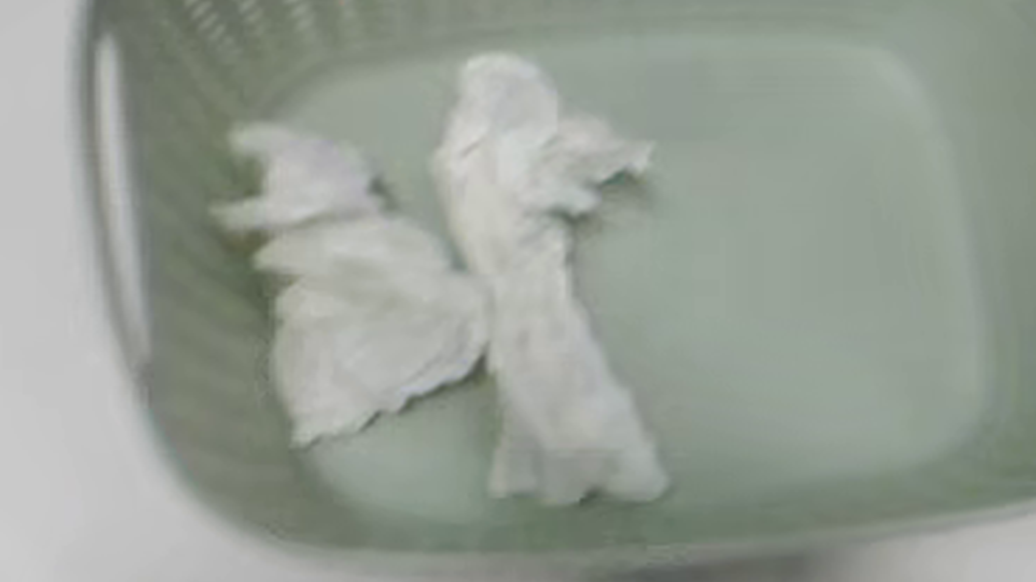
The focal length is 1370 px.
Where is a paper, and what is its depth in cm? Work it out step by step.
Position in the image: (522, 166)
Opposite edges: (538, 71), (560, 504)
Size in the image = √((560 − 538)² + (504 − 71)²) = 434 px
True size ≈ 11.5 cm
Depth = focal length × true size / size in the image = 1370 × 11.5 / 434 = 36.3 cm
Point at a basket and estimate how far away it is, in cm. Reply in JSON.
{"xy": [919, 284], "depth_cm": 36.1}
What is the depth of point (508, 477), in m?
0.335
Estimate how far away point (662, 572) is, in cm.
33.7
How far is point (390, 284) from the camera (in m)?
0.337
